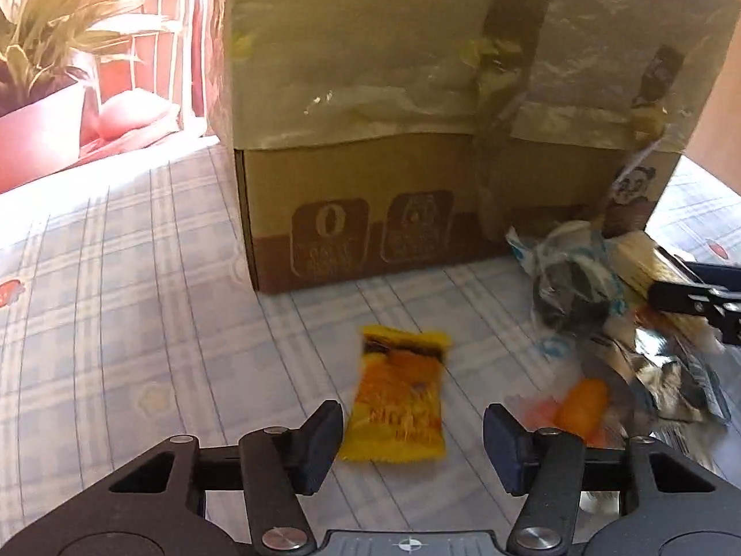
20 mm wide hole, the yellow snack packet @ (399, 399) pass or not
No
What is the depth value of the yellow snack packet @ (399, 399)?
175 mm
